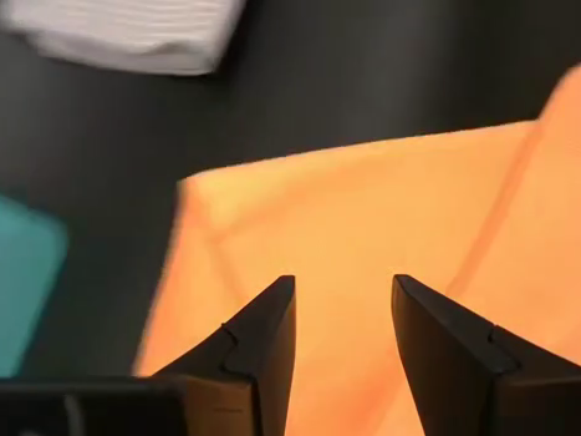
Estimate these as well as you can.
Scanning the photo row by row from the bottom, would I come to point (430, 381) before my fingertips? yes
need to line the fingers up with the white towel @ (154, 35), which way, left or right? left
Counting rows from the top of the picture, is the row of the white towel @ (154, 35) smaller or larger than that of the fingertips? smaller
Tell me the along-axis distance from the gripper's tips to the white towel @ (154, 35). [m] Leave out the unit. 0.182
